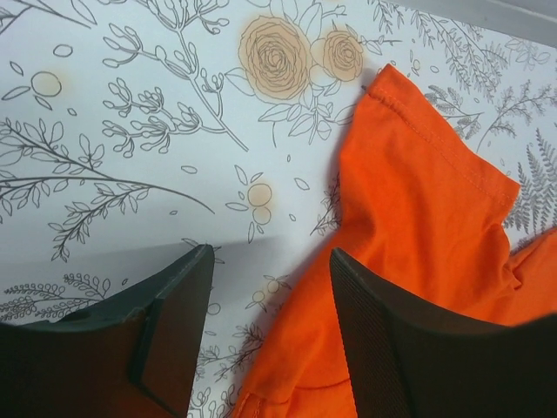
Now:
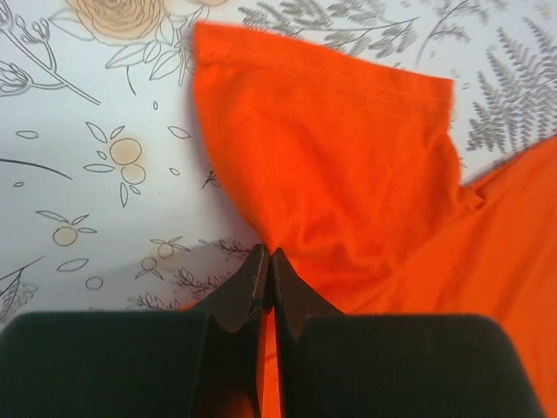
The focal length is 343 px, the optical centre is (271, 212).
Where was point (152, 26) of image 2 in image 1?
[298, 91]
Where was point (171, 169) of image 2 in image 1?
[290, 215]
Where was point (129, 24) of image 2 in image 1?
[281, 87]
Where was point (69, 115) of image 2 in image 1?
[223, 157]
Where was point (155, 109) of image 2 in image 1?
[288, 161]
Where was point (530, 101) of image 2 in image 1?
[550, 192]
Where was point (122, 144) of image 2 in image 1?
[258, 188]
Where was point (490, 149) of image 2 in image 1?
[518, 228]
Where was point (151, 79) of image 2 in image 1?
[290, 135]
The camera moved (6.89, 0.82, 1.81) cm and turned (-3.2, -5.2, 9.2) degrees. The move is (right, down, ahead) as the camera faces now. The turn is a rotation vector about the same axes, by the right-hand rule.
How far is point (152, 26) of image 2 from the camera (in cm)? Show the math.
Match in image 1: (298, 91)
Lens distortion: small
Without the rotation = (298, 91) rotated by (3.2, 5.2, -9.2) degrees = (308, 62)
Shift in x = 308 - 152 = 156 px
Pixels from centre = 308 - 271 = 37 px
Depth = (focal length · move right - pixels from centre · move ahead) / shift = (343 · 6.89 - 37 · 1.81) / 156 = (2363.27 - 66.97) / 156 = 2296.3 / 156 = 14.7 cm
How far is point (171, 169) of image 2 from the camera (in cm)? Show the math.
Match in image 1: (290, 215)
Lens distortion: small
Without the rotation = (290, 215) rotated by (3.2, 5.2, -9.2) degrees = (320, 190)
Shift in x = 320 - 171 = 149 px
Pixels from centre = 320 - 271 = 49 px
Depth = (focal length · move right - pixels from centre · move ahead) / shift = (343 · 6.89 - 49 · 1.81) / 149 = (2363.27 - 88.69) / 149 = 2274.58 / 149 = 15.3 cm
